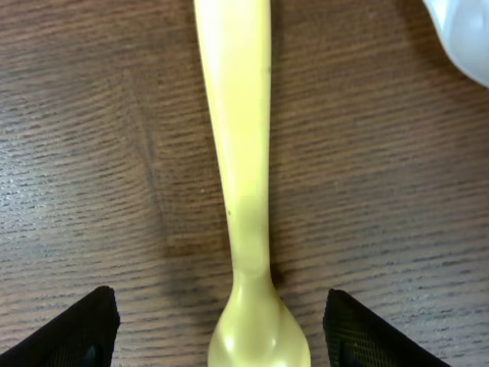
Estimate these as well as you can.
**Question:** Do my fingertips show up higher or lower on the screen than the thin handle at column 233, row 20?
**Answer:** The fingertips are lower in the 2D image.

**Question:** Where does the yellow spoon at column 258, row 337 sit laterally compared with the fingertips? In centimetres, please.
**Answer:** Close to 1.2 centimetres to the right.

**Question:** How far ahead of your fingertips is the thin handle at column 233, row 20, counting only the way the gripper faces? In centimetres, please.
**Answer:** About 3.1 centimetres.

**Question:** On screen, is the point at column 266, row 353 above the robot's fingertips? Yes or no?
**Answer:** No.

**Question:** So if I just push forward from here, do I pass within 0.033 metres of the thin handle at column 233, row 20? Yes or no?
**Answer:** No.

